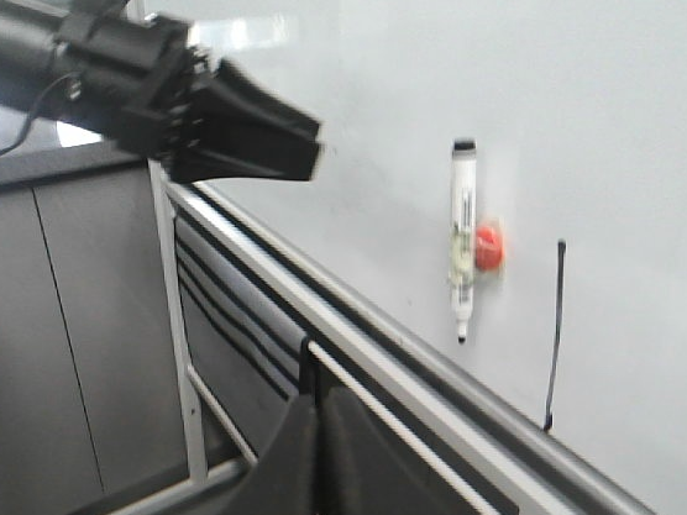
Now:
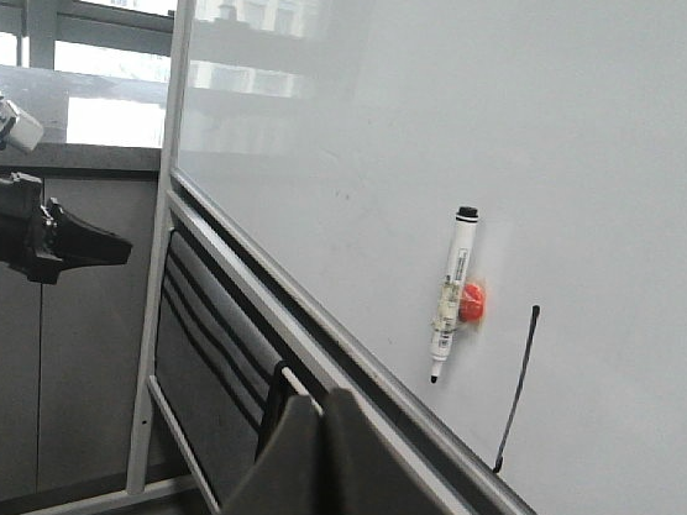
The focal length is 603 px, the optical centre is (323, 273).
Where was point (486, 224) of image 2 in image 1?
[487, 155]
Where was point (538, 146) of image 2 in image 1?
[532, 52]
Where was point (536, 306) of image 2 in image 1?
[561, 242]
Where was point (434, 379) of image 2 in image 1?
[462, 340]
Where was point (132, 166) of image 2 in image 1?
[120, 158]
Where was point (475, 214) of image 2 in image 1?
[472, 146]
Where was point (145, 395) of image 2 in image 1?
[187, 385]
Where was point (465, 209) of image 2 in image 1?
[460, 143]
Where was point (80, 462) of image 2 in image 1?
[140, 459]
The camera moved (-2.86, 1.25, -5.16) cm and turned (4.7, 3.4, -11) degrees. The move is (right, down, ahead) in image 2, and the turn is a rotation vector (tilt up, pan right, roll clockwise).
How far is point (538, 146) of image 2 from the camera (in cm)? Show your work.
Match in image 1: (532, 52)
Lens distortion: small
Corrected for the turn = (532, 52) rotated by (-4.7, -3.4, 11) degrees = (520, 148)
Parallax in x = 520 - 538 = -18 px
Pixels from centre = 520 - 323 = 197 px
Depth = (focal length · move right - pixels from centre · move ahead) / parallax = (603 · (-2.86) - 197 · (-5.16)) / (-18) = (-1724.58 - (-1016.52)) / (-18) = -708.06 / (-18) = 39.3 cm
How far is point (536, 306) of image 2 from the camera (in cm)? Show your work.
Match in image 1: (561, 242)
Lens distortion: small
Corrected for the turn = (561, 242) rotated by (-4.7, -3.4, 11) degrees = (518, 333)
Parallax in y = 333 - 306 = 27 px
Pixels from centre = 333 - 273 = 60 px
Depth = (focal length · move down - pixels from centre · move ahead) / parallax = (603 · 1.25 - 60 · (-5.16)) / 27 = (753.75 - (-309.6)) / 27 = 1063.35 / 27 = 39.4 cm
